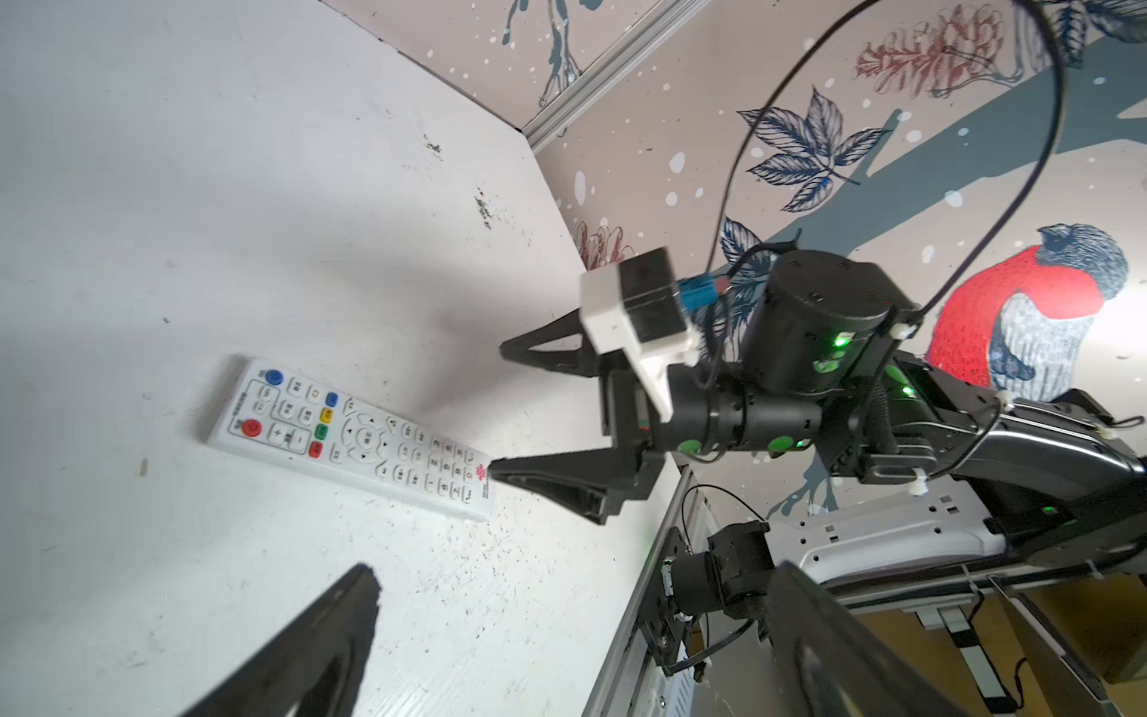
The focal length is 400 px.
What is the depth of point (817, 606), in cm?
7.5
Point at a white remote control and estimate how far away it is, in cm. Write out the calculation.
Location: (292, 424)
Opposite edges: (229, 399), (492, 503)
Size in pixels = √((492 − 229)² + (503 − 399)²) = 283 px
Actual size ≈ 17.6 cm
Distance from the camera = focal length × actual size ÷ size in pixels = 400 × 17.6 ÷ 283 = 24.9 cm
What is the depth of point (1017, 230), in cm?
56.3
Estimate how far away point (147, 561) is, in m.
0.17
